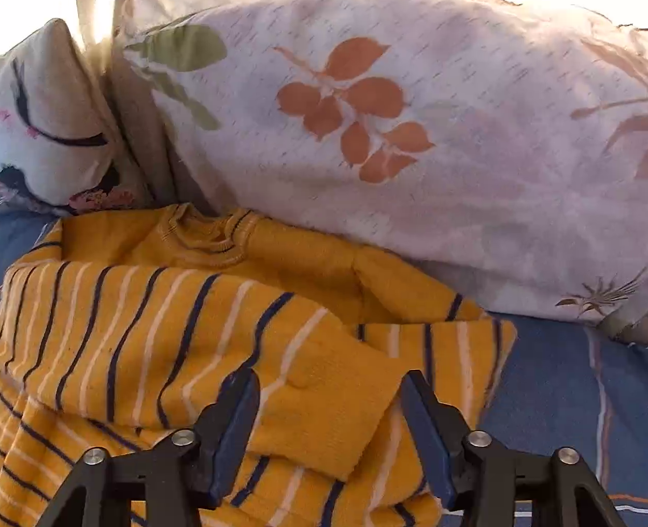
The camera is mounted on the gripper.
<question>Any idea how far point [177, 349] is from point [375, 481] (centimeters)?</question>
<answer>11.6cm</answer>
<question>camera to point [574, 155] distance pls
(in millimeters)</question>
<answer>107mm</answer>
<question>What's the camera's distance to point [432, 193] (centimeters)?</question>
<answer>15.3cm</answer>
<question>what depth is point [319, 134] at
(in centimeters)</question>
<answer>15.1cm</answer>
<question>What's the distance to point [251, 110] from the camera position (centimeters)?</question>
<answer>15.3cm</answer>
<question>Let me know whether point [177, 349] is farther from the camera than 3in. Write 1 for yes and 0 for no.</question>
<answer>1</answer>
